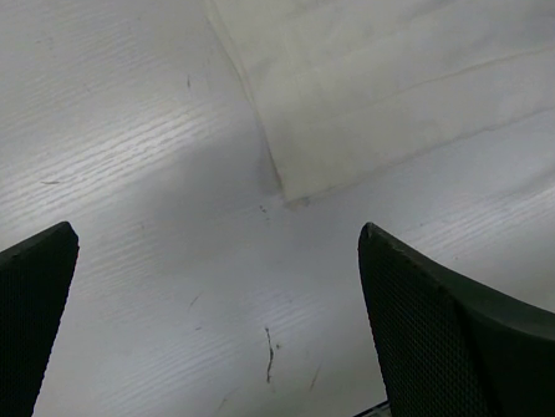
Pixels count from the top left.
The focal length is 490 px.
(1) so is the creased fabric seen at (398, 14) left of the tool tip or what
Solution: no
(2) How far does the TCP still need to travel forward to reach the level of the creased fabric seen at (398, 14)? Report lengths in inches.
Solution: 8.8
